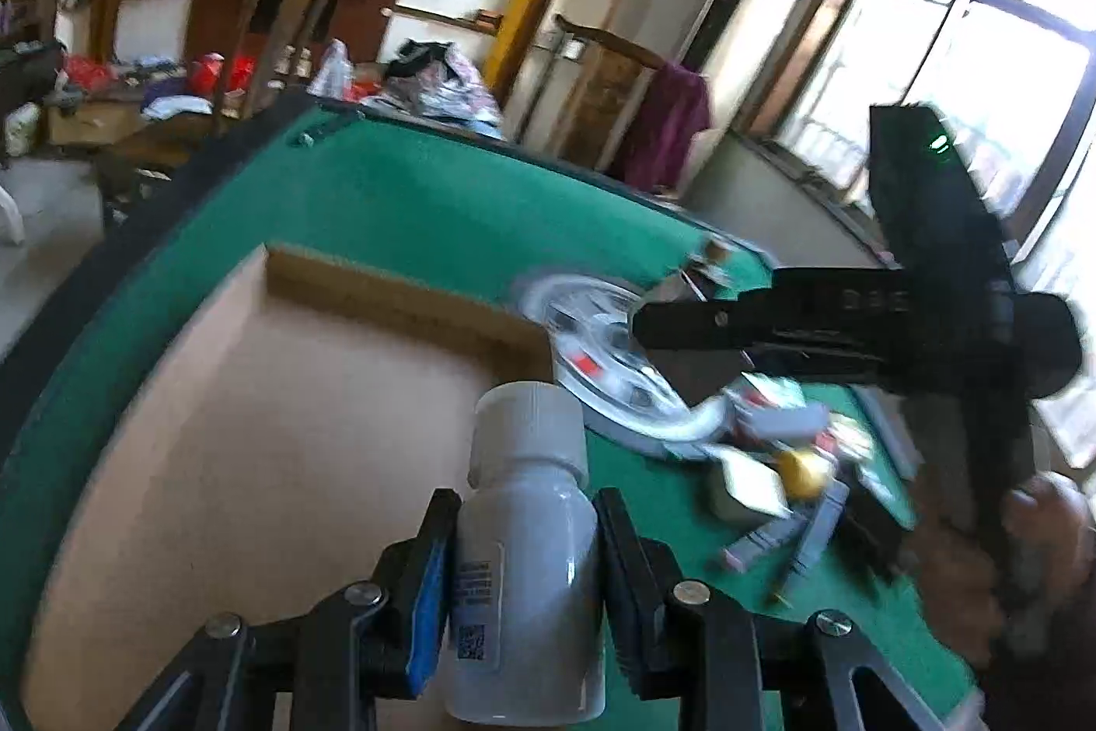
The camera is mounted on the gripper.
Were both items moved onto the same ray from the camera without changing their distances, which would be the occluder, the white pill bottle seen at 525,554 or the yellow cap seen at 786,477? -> the white pill bottle
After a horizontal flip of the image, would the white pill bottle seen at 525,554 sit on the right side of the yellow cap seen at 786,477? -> yes
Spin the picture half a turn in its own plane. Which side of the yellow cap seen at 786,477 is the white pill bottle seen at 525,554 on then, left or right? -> right
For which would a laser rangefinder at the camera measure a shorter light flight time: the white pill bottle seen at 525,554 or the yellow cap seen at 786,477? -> the white pill bottle
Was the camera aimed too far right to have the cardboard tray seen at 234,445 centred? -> yes
